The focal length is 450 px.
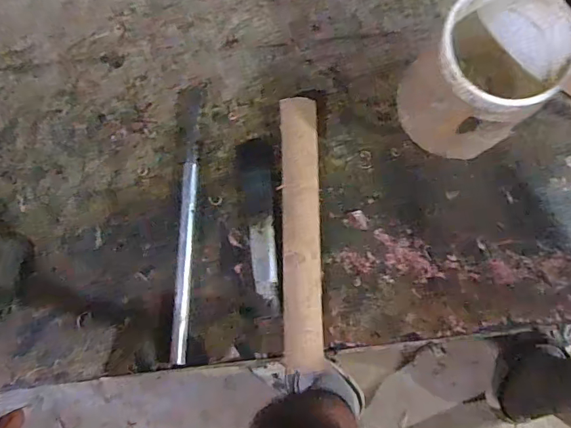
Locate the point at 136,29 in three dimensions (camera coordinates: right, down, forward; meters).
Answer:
(-0.145, -0.179, 0.439)

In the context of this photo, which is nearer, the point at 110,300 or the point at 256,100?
the point at 110,300

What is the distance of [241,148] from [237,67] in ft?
0.271

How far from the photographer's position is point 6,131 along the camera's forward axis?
0.409 metres

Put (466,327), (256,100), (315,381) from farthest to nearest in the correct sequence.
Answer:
(315,381) → (256,100) → (466,327)

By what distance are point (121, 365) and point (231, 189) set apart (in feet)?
0.565

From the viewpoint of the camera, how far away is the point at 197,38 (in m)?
0.437

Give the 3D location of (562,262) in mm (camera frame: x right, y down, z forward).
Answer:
(242, 43, 394)

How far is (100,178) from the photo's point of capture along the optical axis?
0.400 meters

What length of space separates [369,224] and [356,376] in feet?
1.776

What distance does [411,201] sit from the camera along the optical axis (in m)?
0.404

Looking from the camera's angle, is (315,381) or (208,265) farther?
(315,381)

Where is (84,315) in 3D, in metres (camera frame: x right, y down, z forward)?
(-0.168, 0.085, 0.377)

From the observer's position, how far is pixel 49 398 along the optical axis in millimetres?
857

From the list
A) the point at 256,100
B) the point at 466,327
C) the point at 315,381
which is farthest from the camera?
the point at 315,381

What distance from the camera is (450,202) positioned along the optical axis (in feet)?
1.322

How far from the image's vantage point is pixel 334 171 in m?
0.405

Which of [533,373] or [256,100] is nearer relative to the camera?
[256,100]

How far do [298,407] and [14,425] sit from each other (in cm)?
22.9

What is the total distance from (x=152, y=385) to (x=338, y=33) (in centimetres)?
71.3

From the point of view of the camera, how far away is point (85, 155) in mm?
405

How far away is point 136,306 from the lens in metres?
0.377

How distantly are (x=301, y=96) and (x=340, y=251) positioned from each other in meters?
0.146
